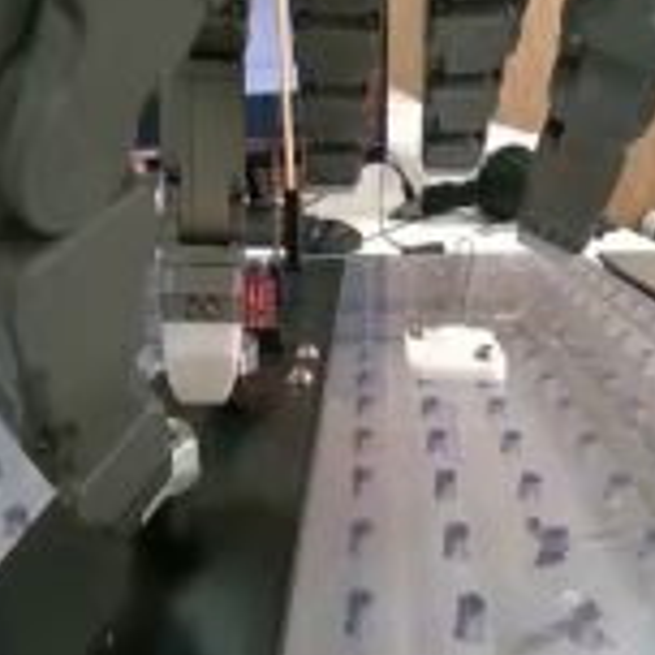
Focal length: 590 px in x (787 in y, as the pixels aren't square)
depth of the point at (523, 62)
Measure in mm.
2458 mm
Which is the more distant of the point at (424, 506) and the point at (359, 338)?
The point at (359, 338)
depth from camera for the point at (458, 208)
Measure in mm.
1106 mm
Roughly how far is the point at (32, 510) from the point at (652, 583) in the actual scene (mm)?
164 mm
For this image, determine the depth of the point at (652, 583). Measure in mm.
136 mm
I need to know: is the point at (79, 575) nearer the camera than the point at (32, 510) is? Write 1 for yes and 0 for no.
1
